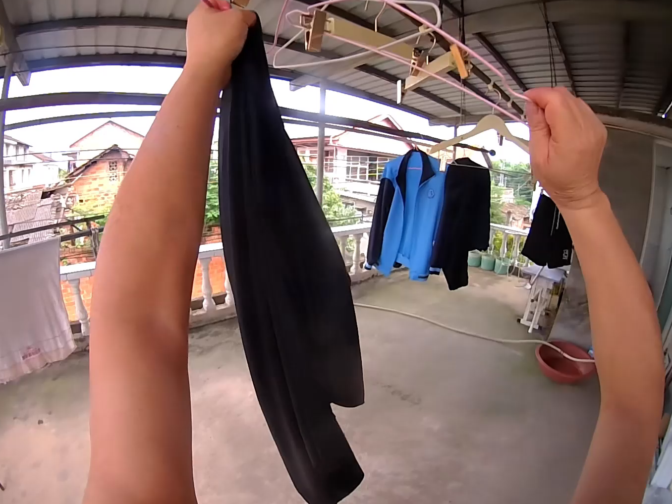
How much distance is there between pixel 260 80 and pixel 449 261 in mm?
1847

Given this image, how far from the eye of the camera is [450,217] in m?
1.88

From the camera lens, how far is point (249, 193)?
10.55 inches

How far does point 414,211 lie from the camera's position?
70.06 inches

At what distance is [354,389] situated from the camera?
1.115 feet

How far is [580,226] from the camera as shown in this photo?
21.0cm

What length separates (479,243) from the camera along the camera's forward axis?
2041 millimetres

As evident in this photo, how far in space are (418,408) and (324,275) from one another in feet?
6.82

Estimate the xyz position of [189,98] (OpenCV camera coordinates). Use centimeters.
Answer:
(-11.5, -12.2, 19.9)

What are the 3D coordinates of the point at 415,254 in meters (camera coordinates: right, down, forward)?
(0.492, 0.016, 1.839)

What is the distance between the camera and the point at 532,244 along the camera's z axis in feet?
6.66

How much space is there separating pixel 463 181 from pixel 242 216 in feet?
6.66

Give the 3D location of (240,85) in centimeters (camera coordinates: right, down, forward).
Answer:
(-9.2, -16.2, 25.3)

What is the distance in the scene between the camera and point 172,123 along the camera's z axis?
0.633ft

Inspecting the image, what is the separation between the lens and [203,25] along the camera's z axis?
0.677 feet
